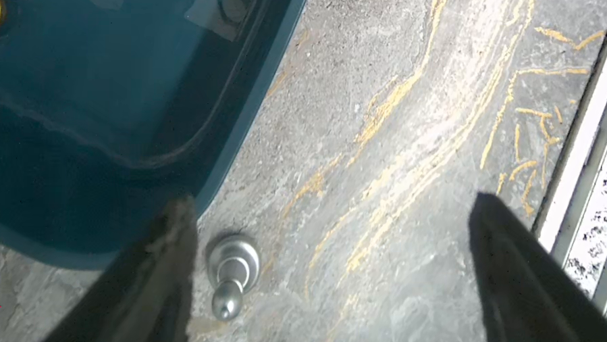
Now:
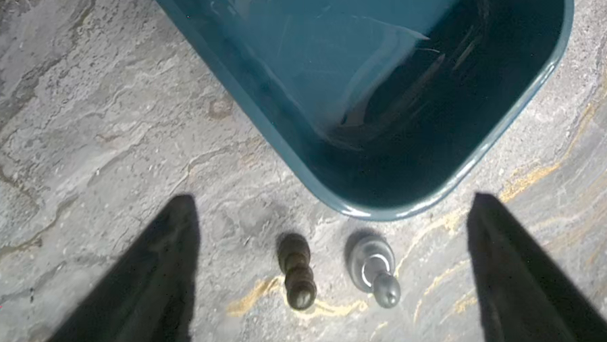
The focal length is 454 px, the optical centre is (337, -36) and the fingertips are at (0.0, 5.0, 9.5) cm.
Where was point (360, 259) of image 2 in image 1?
[215, 266]
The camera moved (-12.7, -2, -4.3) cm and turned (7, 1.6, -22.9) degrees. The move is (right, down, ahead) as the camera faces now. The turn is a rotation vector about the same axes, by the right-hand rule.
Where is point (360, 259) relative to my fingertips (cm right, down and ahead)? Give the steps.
Match in image 1: (215, 266)
Lens distortion: small
Corrected for the turn = (215, 266) rotated by (-7, -1.6, 22.9) degrees = (59, 272)
Shift in x = 59 - 360 = -301 px
Pixels from centre = 59 - 337 = -278 px
Depth = (focal length × move right - pixels from centre × move ahead) / shift = (454 × (-12.7) - (-278) × (-4.3)) / (-301) = (-5765.8 - 1195.4) / (-301) = -6961.2 / (-301) = 23.1 cm
Right of the camera ≈ 1.2 cm
Down from the camera ≈ 14.1 cm
From the fingertips = (right, down, depth) - fingertips = (1.2, 14.1, 23.1) - (0.0, 5.0, 9.5) = (1.2, 9.1, 13.6) cm
Between the fingers? no
